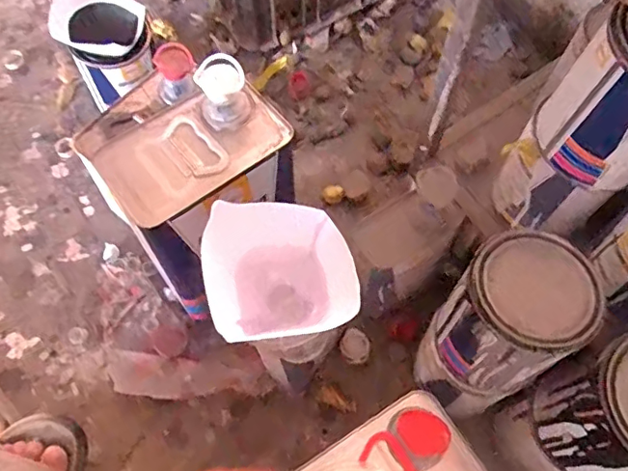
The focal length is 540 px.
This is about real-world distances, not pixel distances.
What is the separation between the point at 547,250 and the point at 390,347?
0.267m

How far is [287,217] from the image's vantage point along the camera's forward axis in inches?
17.17

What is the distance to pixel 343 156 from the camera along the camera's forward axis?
2.707 feet

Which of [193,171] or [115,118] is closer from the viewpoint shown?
[193,171]

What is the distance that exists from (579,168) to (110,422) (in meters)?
0.590

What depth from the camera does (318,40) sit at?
2.960ft

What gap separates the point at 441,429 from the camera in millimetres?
460

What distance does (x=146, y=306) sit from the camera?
27.61 inches

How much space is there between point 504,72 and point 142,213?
26.29 inches

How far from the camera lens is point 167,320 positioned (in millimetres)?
700

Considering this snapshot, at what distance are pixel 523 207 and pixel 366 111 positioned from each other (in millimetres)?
349

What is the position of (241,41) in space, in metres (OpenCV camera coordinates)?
(-0.117, -0.313, 0.877)

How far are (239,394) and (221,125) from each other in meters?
0.332

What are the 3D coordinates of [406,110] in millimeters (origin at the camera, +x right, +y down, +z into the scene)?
(143, -194, 838)

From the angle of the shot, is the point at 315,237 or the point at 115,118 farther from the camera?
the point at 115,118

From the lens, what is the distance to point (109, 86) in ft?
2.453

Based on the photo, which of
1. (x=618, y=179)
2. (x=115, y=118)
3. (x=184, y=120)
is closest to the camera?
(x=618, y=179)

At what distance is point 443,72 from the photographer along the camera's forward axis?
1.690ft

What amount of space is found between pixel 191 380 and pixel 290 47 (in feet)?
1.793

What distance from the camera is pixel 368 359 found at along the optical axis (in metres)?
0.668

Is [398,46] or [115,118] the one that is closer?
[115,118]

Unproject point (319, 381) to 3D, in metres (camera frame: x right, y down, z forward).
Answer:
(0.007, 0.181, 0.669)

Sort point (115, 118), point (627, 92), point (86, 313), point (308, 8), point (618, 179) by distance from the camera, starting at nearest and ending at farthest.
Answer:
point (627, 92), point (618, 179), point (115, 118), point (86, 313), point (308, 8)
